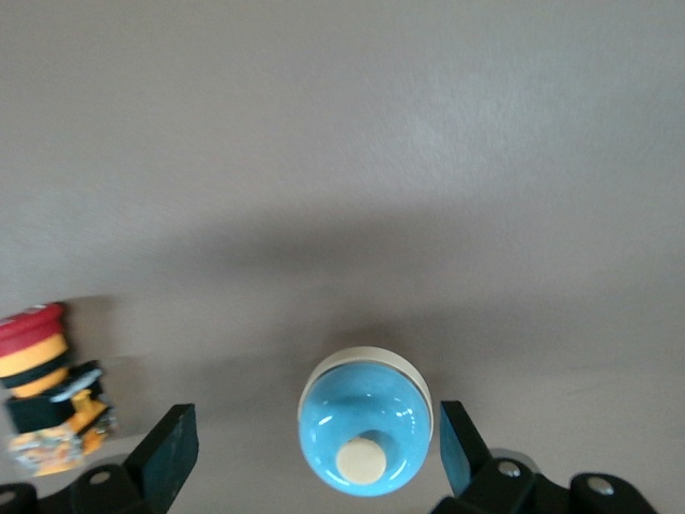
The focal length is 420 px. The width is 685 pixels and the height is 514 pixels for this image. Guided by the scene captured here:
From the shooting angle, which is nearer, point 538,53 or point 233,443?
point 538,53

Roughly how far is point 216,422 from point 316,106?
0.542 feet

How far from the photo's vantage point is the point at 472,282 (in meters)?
0.189

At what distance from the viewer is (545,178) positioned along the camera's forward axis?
7.00 inches

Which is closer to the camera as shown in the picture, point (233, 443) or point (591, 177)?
point (591, 177)

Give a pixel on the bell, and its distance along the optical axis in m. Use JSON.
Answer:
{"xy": [366, 427], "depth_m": 0.167}

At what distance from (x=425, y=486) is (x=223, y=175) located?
7.24 inches

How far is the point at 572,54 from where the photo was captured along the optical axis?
16.9 cm

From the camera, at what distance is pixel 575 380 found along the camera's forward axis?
0.191 metres

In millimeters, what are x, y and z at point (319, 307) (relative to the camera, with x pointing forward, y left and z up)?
(199, 12, -24)

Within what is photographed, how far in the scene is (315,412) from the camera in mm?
178

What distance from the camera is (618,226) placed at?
0.178 metres

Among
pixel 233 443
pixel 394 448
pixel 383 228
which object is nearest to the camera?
pixel 394 448

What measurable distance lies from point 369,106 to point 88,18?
0.135 m

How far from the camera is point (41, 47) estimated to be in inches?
7.53

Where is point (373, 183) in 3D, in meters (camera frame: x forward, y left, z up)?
(0.186, -0.013, 0.034)

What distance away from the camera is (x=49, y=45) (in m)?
0.191

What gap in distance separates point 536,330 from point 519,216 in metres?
0.053
